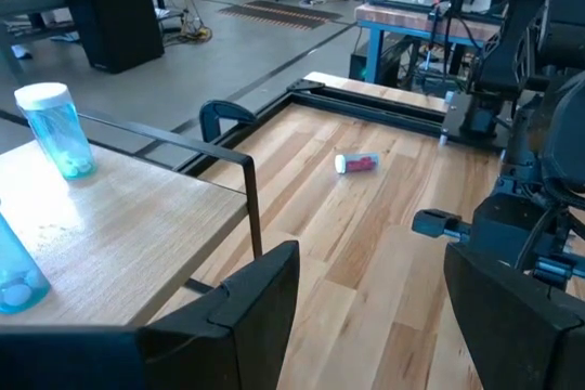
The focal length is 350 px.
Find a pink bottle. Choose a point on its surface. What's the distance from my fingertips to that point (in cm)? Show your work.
Where the fingertips would meet: at (379, 259), depth: about 11.0 cm
Pink bottle: at (355, 163), depth: about 52.9 cm
Ahead = object depth - fingertip depth = 52.9 - 11.0 = 41.9 cm
Right of the fingertips: about 0.4 cm
Down from the fingertips: about -7.1 cm
Straight-line distance = sqrt(ahead^2 + right^2 + down^2) = sqrt(41.9^2 + 0.4^2 + (-7.1)^2) = 42.5 cm
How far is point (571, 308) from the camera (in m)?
0.066
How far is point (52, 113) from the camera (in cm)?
22.2
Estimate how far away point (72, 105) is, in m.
0.233
